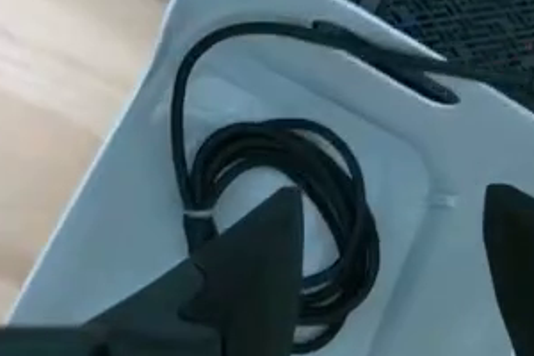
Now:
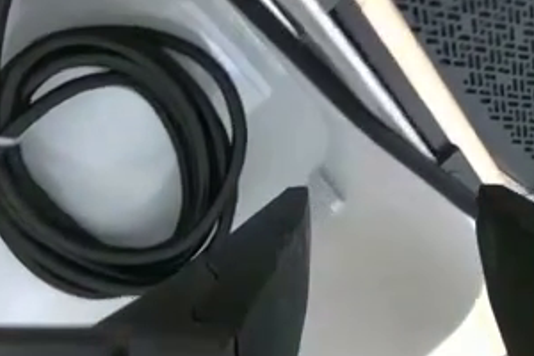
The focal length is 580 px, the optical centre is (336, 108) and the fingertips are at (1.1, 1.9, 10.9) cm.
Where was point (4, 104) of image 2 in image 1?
[196, 187]
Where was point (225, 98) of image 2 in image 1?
[339, 152]
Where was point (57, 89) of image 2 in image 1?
[229, 170]
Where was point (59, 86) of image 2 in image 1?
[229, 168]
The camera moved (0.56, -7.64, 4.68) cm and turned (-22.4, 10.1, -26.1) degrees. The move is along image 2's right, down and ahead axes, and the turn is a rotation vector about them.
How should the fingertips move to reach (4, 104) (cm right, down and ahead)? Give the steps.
Match in image 1: (196, 187)
Lens distortion: small
With the camera's turn undone = (196, 187) rotated by (22.4, -10.1, 26.1) degrees = (106, -143)
Shift in y = -143 − 104 = -247 px
Pixels from centre = -143 − 108 = -251 px
Depth = (focal length × move down − pixels from centre × move ahead) / shift = (580 × (-7.64) − (-251) × 4.68) / (-247) = (-4431.2 − (-1174.68)) / (-247) = -3256.52 / (-247) = 13.2 cm
Right of the camera = (x − centre x) × depth / focal length = (4 − 336) × 13.2 / 580 = -7.6 cm
Down from the camera = (y − centre y) × depth / focal length = (104 − 108) × 13.2 / 580 = -0.1 cm
From the fingertips = (right, down, depth) − fingertips = (-7.6, -0.1, 13.2) − (1.1, 1.9, 10.9) = (-8.7, -2.0, 2.3) cm
Would closing now pinch that exact spot? no
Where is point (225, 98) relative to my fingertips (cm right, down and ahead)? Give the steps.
Match in image 1: (339, 152)
Lens distortion: small
With the camera's turn undone = (339, 152) rotated by (22.4, -10.1, 26.1) degrees = (268, -103)
Shift in y = -103 − 98 = -201 px
Pixels from centre = -103 − 108 = -211 px
Depth = (focal length × move down − pixels from centre × move ahead) / shift = (580 × (-7.64) − (-211) × 4.68) / (-201) = (-4431.2 − (-987.48)) / (-201) = -3443.72 / (-201) = 17.1 cm
Right of the camera = (x − centre x) × depth / focal length = (225 − 336) × 17.1 / 580 = -3.3 cm
Down from the camera = (y − centre y) × depth / focal length = (98 − 108) × 17.1 / 580 = -0.3 cm
From the fingertips = (right, down, depth) − fingertips = (-3.3, -0.3, 17.1) − (1.1, 1.9, 10.9) = (-4.4, -2.2, 6.2) cm
Would closing now pinch that exact spot? no
